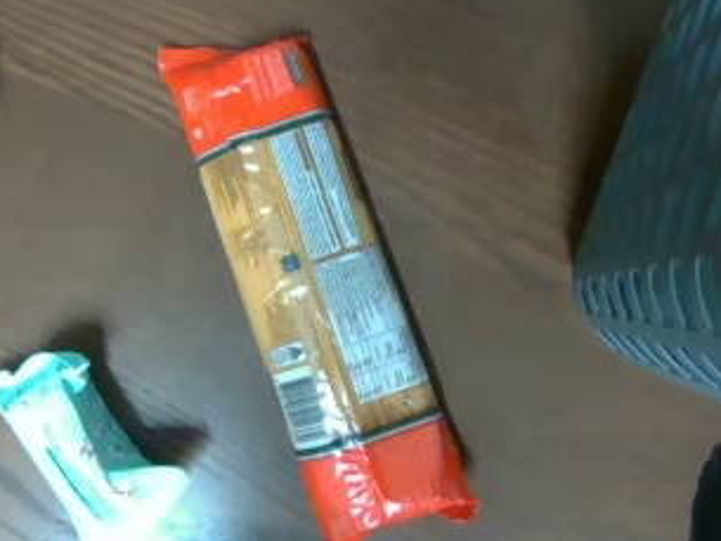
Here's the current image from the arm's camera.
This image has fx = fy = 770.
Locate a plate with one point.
Not found.
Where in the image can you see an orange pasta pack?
x=320, y=282
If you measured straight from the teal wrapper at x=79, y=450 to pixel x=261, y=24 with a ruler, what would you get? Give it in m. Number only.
0.282
